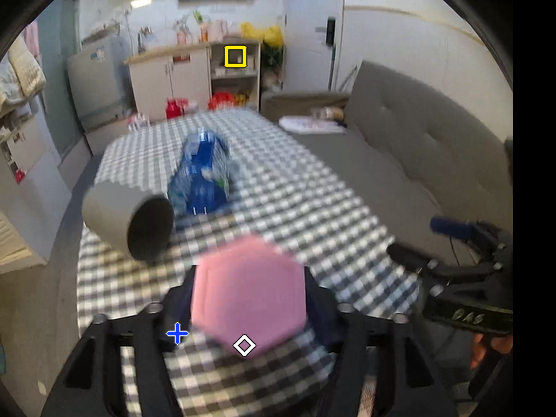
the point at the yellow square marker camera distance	147.0 centimetres
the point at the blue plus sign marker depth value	6.2 centimetres
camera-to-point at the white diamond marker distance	7.3 centimetres
